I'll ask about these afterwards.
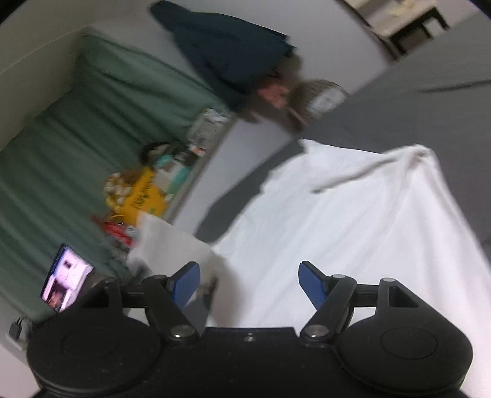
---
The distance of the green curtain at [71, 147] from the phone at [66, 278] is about 103.7 cm.
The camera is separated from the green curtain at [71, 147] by 117.9 cm.
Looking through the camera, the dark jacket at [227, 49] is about 105.4 cm away.
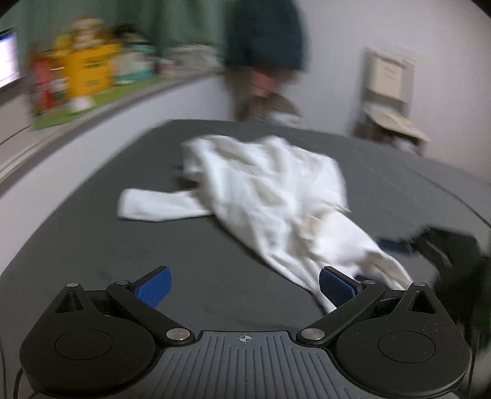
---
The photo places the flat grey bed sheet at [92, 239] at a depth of 33.7 cm.
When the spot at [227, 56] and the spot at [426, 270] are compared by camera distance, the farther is the spot at [227, 56].
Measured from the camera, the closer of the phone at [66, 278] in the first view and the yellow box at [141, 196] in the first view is the phone.
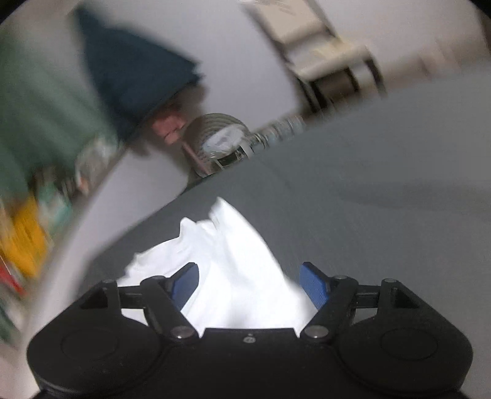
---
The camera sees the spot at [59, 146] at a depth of 94.0 cm.
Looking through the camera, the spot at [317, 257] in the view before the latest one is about 31.2 cm away.
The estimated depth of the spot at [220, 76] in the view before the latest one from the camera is 129.1 cm.
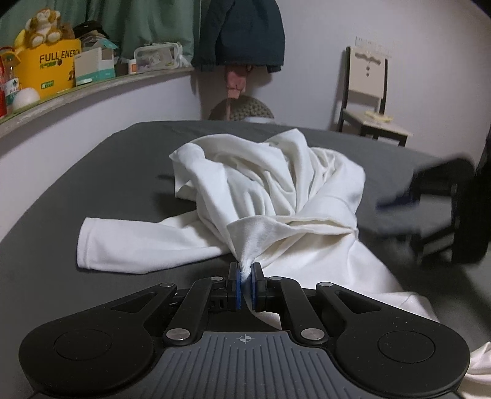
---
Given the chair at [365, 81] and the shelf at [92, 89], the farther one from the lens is the chair.
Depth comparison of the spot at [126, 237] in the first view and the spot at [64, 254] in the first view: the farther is the spot at [126, 237] in the first view.
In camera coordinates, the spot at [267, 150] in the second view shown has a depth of 44.9 cm.
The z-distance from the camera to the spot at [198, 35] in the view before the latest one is 107.5 cm.
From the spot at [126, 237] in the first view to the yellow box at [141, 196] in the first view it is 23.8 cm.
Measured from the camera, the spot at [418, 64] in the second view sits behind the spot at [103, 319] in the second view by 111.4 cm.
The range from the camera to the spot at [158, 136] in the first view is 150.6 cm.
